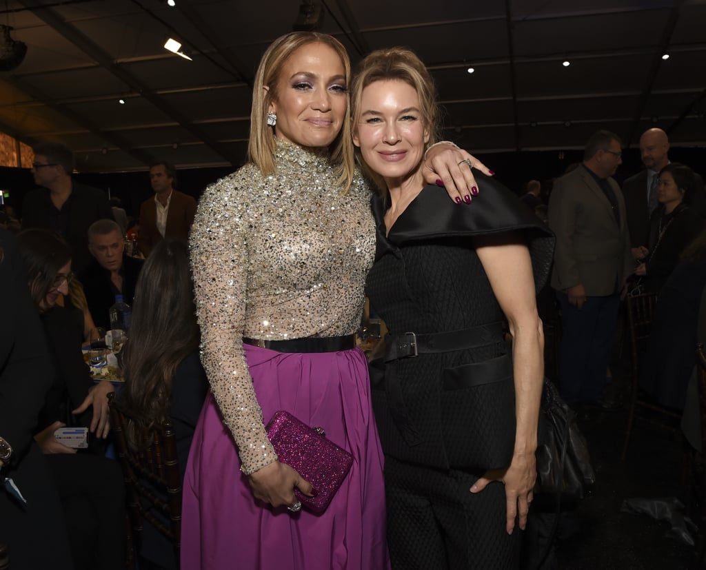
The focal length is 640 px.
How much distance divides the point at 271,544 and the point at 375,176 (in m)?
0.94

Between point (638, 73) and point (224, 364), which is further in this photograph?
point (638, 73)

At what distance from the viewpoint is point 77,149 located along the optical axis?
1480 centimetres

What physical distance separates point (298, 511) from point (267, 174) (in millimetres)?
800

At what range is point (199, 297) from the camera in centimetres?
143

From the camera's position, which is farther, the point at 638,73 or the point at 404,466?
the point at 638,73

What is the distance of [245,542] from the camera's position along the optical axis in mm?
1474

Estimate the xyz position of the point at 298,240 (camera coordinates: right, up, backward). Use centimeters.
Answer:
(-13, 10, -147)

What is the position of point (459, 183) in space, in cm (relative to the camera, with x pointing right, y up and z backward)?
(22, 21, -134)

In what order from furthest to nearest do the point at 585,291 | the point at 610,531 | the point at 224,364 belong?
the point at 585,291 → the point at 610,531 → the point at 224,364

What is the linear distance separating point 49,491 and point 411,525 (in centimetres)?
84

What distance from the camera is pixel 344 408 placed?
152 centimetres

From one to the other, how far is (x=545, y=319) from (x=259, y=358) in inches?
135

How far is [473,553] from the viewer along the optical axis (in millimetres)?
1377

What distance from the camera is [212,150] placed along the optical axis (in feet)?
48.2

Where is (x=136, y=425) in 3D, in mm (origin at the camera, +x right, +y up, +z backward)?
(-662, -429, -1945)

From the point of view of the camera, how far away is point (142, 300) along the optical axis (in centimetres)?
217

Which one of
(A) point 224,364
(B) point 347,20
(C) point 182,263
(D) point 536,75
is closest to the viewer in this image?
(A) point 224,364

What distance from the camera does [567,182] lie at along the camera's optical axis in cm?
427

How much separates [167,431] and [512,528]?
943mm

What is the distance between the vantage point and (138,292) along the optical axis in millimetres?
2207

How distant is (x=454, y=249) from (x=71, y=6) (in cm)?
1018
